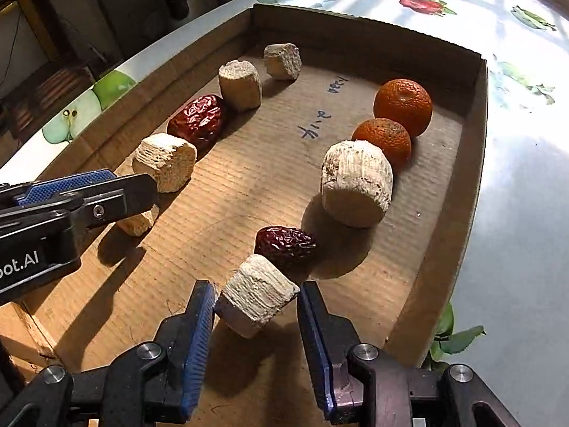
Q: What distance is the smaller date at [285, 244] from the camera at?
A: 5.2 inches
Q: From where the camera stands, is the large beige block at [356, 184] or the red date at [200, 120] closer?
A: the large beige block
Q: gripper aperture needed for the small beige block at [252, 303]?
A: 1.1 inches
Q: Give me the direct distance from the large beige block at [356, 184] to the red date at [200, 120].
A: 4.0 inches
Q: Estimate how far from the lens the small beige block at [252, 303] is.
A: 4.4 inches
